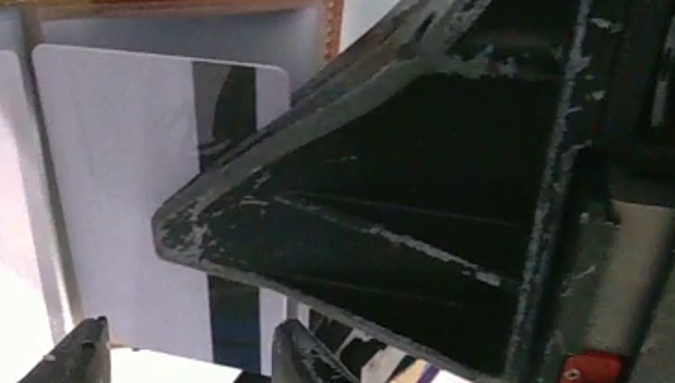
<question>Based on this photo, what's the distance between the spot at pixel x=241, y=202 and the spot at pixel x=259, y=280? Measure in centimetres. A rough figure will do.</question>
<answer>2</answer>
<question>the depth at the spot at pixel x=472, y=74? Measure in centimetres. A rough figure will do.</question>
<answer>12</answer>
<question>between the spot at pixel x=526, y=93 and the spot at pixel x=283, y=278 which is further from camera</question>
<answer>spot at pixel x=283, y=278</answer>
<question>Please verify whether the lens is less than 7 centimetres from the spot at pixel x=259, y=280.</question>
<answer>no</answer>
